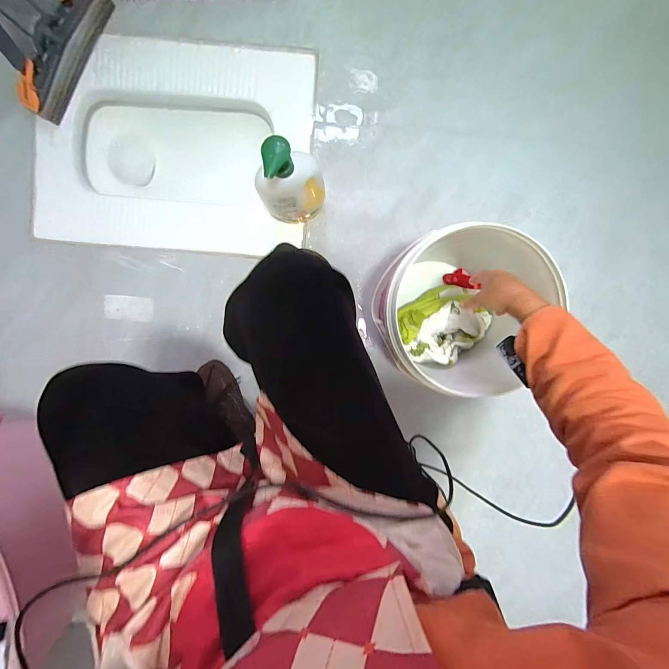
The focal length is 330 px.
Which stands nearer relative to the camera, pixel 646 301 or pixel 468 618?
pixel 468 618

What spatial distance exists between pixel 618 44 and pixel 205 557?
3.907 feet

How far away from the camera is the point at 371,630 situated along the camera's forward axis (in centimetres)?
18.4

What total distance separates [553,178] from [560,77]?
22.2cm

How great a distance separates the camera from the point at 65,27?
0.677m

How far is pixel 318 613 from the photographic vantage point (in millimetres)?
205

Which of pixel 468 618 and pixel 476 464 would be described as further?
pixel 476 464

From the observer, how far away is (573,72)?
0.738m

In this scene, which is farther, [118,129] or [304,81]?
[118,129]

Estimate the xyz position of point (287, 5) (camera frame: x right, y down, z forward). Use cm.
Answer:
(-10.4, -73.4, 74.6)

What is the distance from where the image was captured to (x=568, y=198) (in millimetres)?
756

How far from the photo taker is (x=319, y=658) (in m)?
0.181

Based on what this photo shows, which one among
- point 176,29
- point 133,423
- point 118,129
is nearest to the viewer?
point 133,423

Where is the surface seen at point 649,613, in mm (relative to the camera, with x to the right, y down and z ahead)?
(147, 130, 156)

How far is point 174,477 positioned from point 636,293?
1021 mm

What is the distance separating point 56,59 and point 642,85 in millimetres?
1233

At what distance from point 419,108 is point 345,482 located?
0.809 metres

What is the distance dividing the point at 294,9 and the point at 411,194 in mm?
485

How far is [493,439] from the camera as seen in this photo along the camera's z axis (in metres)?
0.809

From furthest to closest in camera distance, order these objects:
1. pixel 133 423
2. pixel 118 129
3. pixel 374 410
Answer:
pixel 118 129
pixel 133 423
pixel 374 410

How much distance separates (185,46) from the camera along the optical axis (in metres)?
0.739

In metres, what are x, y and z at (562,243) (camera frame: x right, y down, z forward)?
(0.531, -0.211, 0.777)

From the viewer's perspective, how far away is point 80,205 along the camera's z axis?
0.768m
